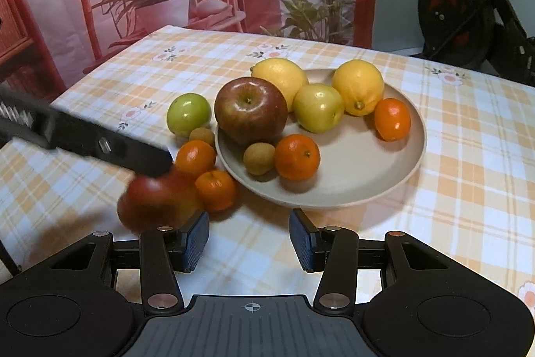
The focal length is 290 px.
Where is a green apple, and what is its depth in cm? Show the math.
Location: (189, 114)
Edges: (167, 126), (208, 102)
Size in pixels = √((208 - 167)² + (126 - 102)²) = 48 px
True size ≈ 4.9 cm
Depth = focal length · true size / size in pixels = 290 · 4.9 / 48 = 29.6 cm
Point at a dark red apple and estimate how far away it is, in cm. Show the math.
Location: (251, 110)
Edges: (215, 117), (286, 103)
Size in pixels = √((286 - 215)² + (117 - 103)²) = 72 px
True size ≈ 6.2 cm
Depth = focal length · true size / size in pixels = 290 · 6.2 / 72 = 25.0 cm
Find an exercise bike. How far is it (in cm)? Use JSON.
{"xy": [470, 18], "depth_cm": 83.0}
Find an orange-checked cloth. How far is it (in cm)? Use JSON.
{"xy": [489, 171], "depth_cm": 20.6}
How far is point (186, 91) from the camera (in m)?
0.388
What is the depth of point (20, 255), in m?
0.219
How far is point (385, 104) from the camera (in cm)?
24.7
